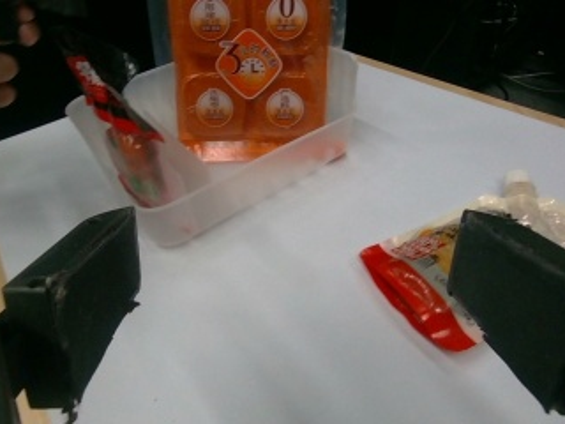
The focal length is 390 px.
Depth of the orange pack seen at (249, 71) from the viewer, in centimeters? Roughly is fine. 35cm
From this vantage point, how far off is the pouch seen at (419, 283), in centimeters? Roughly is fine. 25cm
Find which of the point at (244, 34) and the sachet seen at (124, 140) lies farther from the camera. The point at (244, 34)
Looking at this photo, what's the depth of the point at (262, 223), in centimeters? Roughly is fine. 33cm
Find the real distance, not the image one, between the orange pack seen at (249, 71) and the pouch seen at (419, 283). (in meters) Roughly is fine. 0.24m
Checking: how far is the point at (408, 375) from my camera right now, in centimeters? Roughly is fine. 23cm
